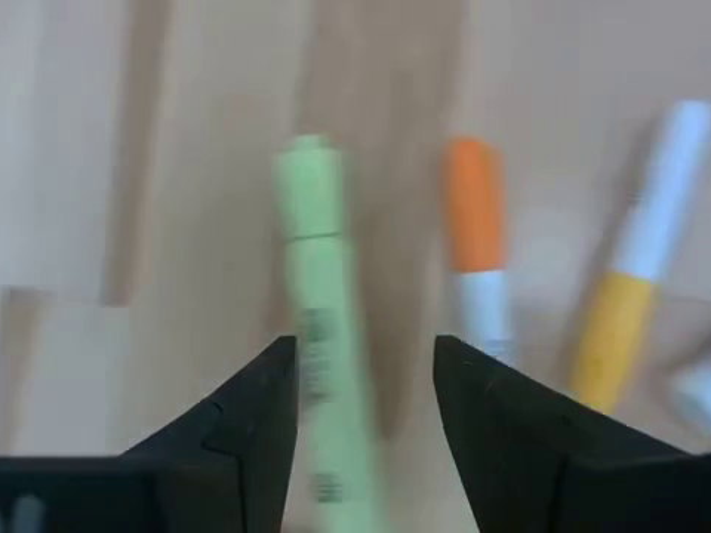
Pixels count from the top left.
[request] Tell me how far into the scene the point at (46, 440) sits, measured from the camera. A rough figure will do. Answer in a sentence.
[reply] That's 146 millimeters.
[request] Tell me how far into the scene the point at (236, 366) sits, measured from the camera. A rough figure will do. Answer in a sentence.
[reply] That's 144 millimeters.
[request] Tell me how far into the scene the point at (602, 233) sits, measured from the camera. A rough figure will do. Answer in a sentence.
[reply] That's 141 millimeters.
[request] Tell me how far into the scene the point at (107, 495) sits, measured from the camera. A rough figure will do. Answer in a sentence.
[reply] That's 34 millimeters.
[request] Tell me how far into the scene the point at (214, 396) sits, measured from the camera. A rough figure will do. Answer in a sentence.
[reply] That's 73 millimeters.
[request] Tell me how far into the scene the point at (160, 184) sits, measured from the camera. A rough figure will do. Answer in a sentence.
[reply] That's 145 millimeters.
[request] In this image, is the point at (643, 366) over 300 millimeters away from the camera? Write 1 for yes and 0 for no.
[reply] 0
